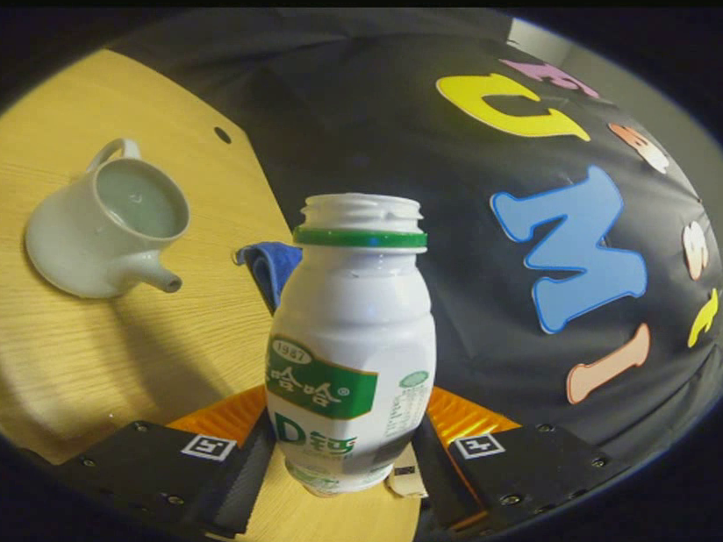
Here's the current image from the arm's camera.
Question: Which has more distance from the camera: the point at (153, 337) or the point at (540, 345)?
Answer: The point at (540, 345).

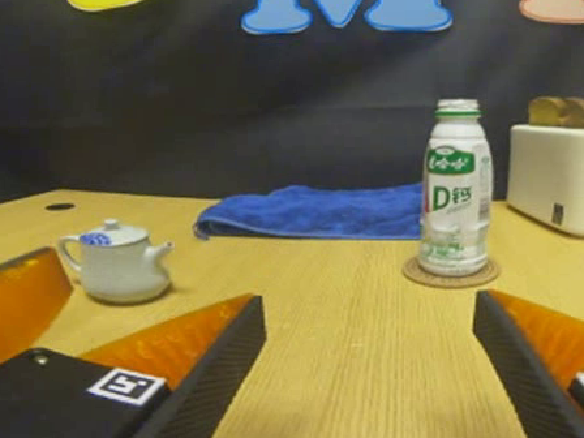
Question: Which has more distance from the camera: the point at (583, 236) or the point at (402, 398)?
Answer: The point at (583, 236).

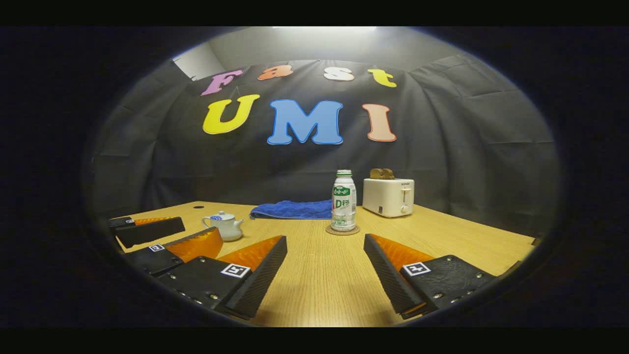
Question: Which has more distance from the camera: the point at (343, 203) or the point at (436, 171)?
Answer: The point at (436, 171).

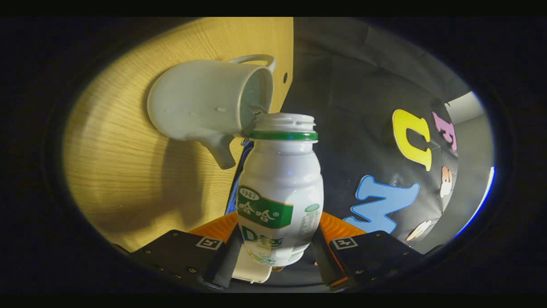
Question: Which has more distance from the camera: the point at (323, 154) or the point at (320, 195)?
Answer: The point at (323, 154).

